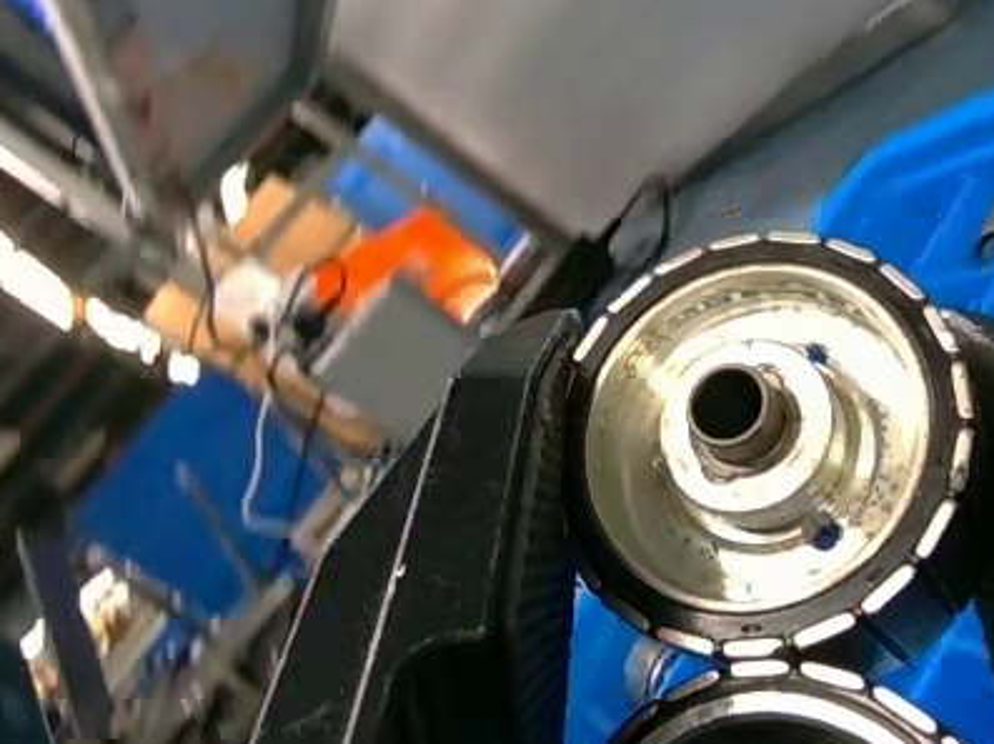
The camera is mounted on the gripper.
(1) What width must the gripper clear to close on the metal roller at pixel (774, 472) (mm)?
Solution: Looks like 35 mm.
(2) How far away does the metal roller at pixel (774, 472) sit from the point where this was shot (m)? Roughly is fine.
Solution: Close to 0.08 m.
